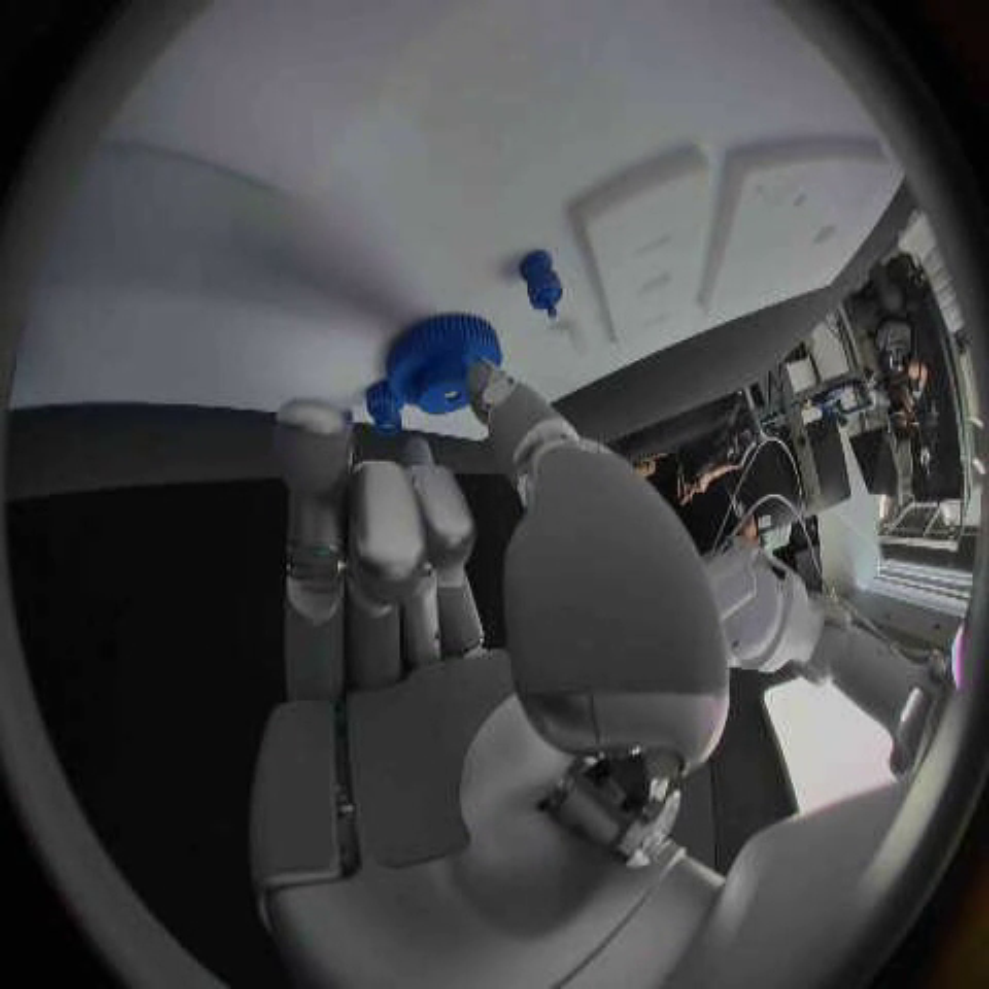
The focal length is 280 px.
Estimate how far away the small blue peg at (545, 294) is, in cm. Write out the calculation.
Real size ≈ 2.4 cm
Opposite edges: (530, 253), (554, 319)
Apparent size = √((554 - 530)² + (319 - 253)²) = 70 px
Depth = focal length · real size / apparent size = 280 · 2.4 / 70 = 9.6 cm
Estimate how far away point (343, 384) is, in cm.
13.4
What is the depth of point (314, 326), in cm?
9.2
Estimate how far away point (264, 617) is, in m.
0.376
